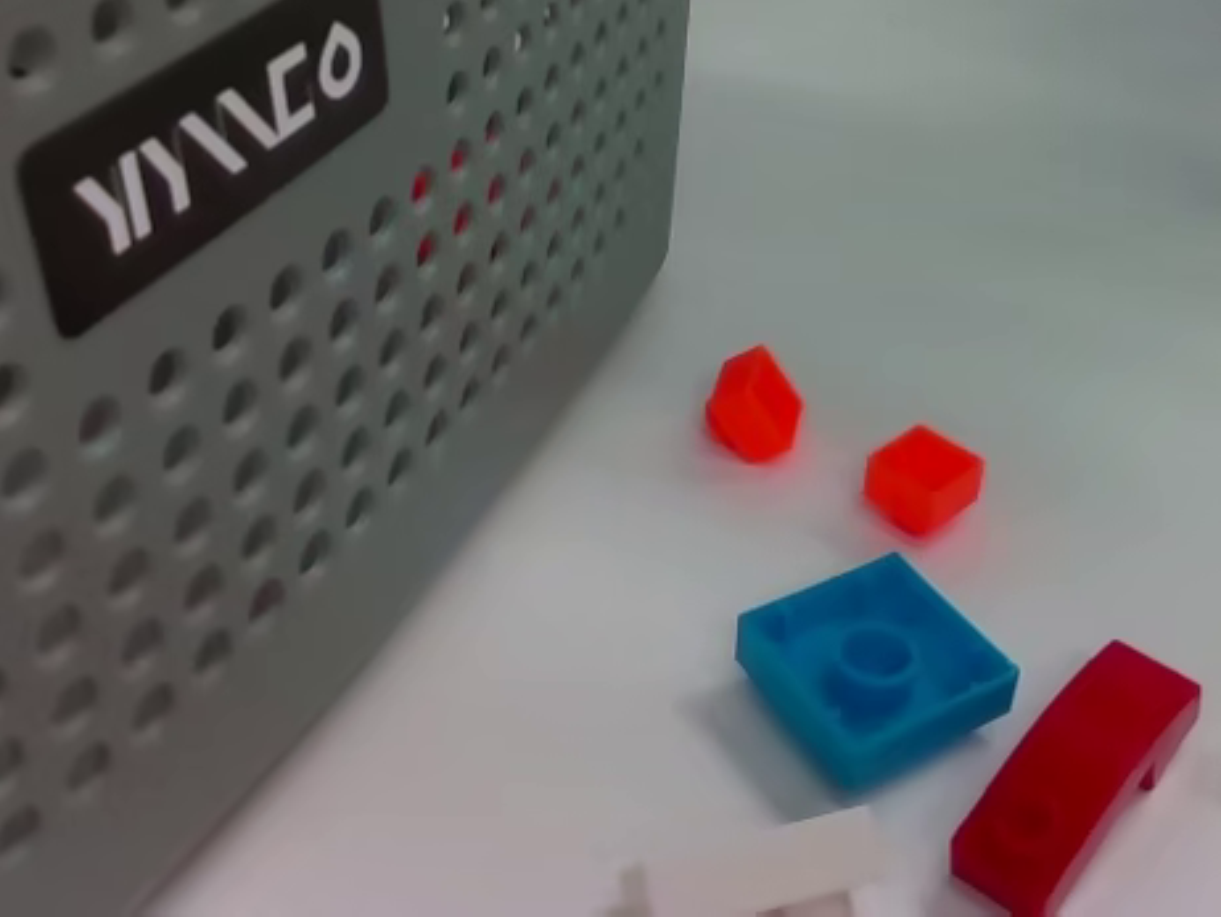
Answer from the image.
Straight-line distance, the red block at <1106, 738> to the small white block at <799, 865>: 5 centimetres.
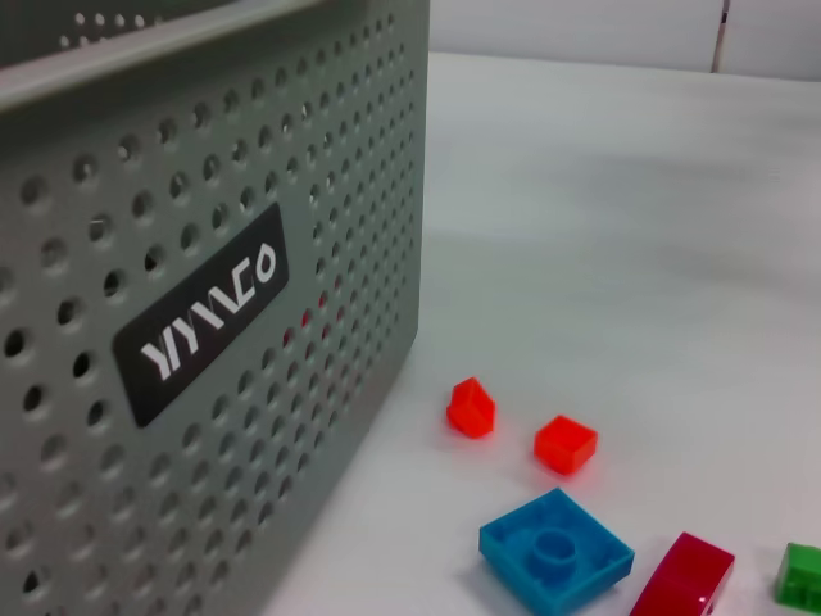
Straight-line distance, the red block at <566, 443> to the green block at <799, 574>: 8 centimetres.
